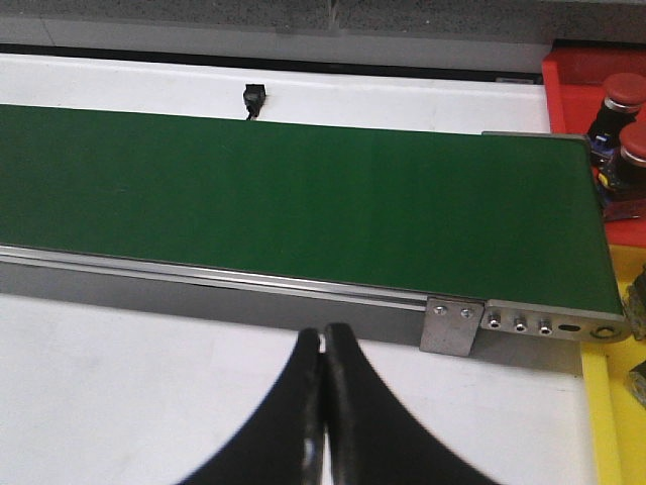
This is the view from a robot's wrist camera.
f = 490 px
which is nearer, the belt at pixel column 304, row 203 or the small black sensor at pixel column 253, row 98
belt

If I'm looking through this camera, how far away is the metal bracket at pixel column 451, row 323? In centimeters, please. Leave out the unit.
31.2

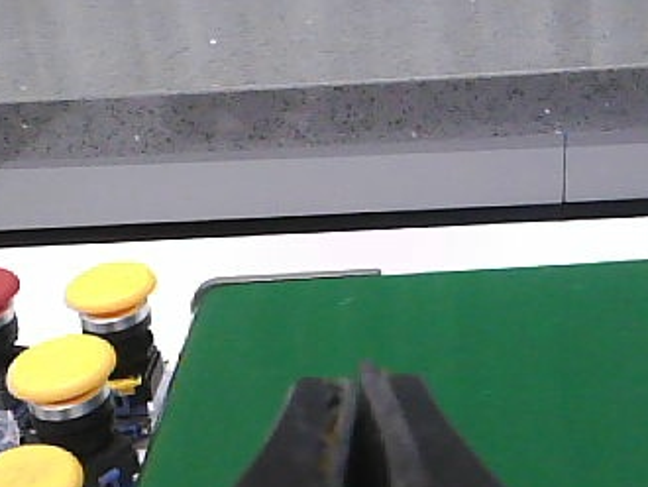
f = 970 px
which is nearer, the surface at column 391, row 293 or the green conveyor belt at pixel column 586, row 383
green conveyor belt at pixel column 586, row 383

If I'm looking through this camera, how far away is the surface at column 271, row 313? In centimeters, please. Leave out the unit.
38.1

